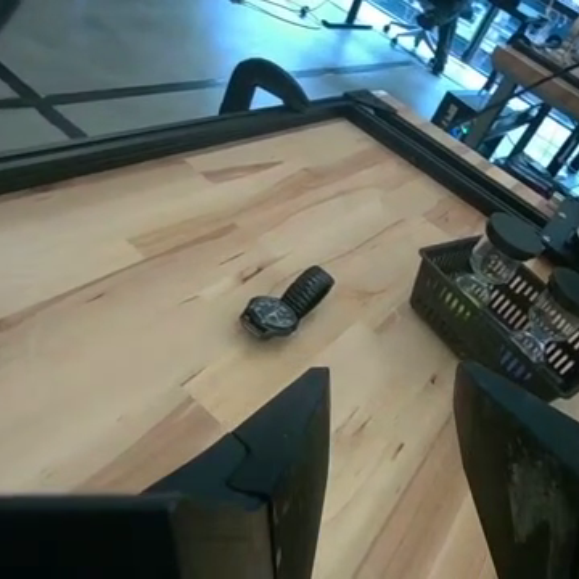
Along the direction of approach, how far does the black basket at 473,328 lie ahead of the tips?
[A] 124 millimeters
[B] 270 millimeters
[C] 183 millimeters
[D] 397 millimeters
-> [B]
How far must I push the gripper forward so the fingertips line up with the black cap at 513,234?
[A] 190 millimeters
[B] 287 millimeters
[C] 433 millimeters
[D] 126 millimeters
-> [B]
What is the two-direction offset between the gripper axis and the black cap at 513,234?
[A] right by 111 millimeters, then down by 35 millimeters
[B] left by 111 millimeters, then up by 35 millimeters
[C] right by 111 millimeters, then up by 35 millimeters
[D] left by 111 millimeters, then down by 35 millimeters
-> [A]
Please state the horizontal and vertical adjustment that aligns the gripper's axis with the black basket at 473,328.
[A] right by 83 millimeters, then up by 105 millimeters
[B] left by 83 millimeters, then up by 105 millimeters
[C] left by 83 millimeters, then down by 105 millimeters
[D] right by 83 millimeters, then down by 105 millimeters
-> [D]
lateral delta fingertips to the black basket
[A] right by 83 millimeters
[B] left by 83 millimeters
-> [A]
